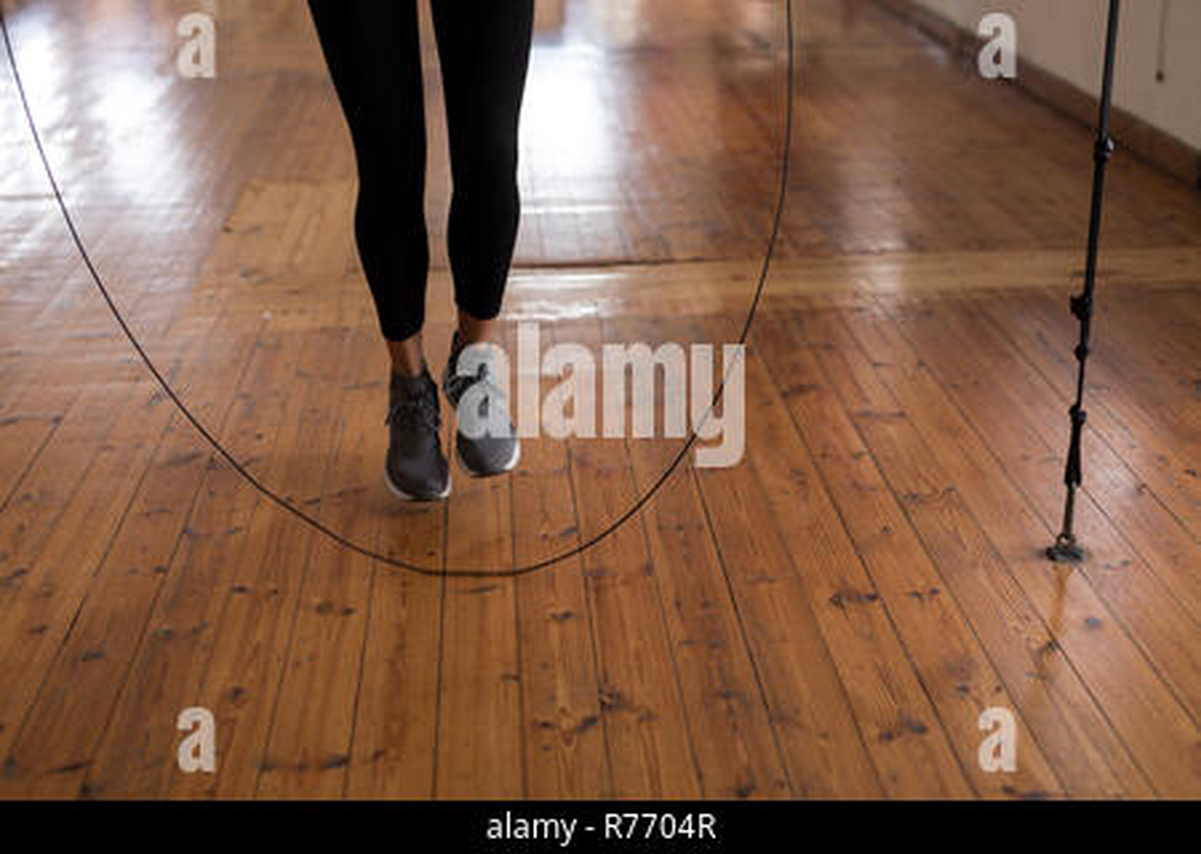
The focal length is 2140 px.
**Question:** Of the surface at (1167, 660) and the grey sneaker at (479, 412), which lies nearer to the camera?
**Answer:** the surface at (1167, 660)

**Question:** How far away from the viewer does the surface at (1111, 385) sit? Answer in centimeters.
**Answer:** 333.9 cm

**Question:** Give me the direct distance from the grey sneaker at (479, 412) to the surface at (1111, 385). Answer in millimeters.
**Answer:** 1007 mm

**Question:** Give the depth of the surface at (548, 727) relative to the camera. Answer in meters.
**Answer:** 2.548 m

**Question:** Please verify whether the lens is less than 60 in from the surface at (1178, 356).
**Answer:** nope

